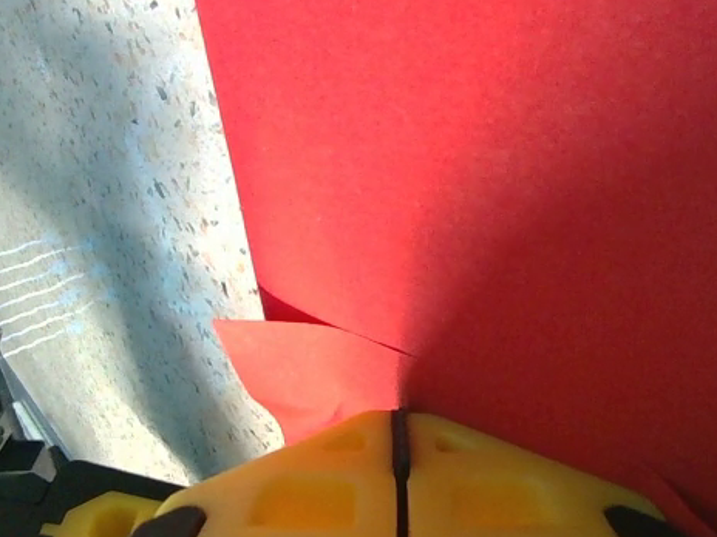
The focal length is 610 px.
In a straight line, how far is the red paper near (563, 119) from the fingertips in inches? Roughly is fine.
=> 2
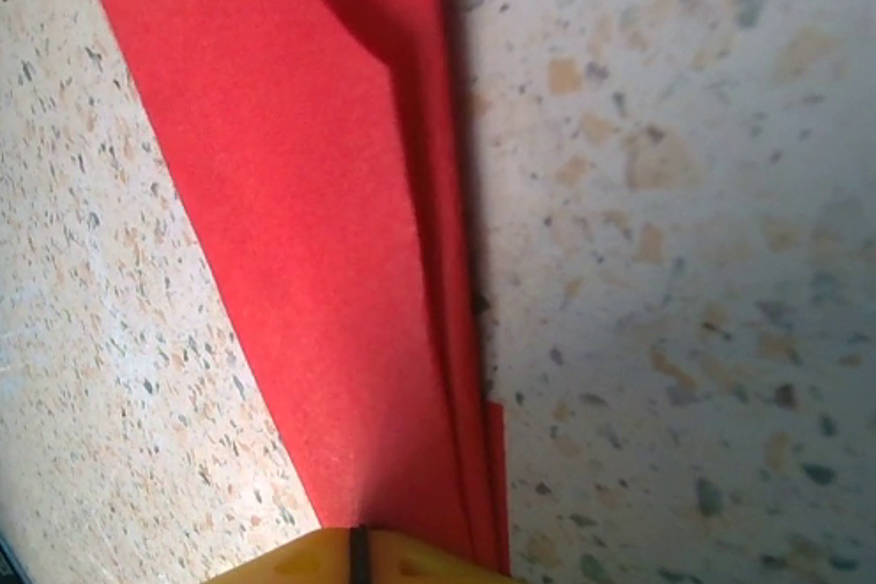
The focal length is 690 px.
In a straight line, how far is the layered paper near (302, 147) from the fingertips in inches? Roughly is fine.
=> 2
